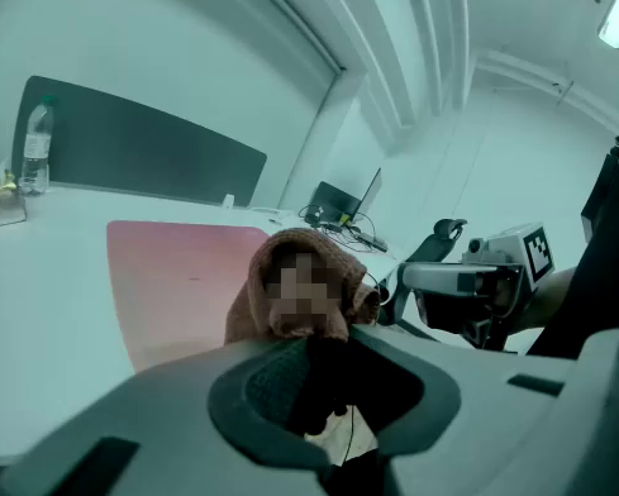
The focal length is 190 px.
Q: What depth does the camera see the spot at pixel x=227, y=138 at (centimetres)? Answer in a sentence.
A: The estimated depth of the spot at pixel x=227, y=138 from the camera is 57.0 cm.
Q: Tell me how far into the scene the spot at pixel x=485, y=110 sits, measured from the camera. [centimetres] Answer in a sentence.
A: The depth of the spot at pixel x=485, y=110 is 124.3 cm.
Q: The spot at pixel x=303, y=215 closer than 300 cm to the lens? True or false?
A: true
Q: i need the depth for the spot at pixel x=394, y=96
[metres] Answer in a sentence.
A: The spot at pixel x=394, y=96 has a depth from the camera of 1.291 m.
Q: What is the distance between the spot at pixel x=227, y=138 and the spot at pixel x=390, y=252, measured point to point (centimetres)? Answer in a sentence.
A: Measured in 3D, the distance from the spot at pixel x=227, y=138 to the spot at pixel x=390, y=252 is 118.6 cm.
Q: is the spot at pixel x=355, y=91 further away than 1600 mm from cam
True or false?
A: false
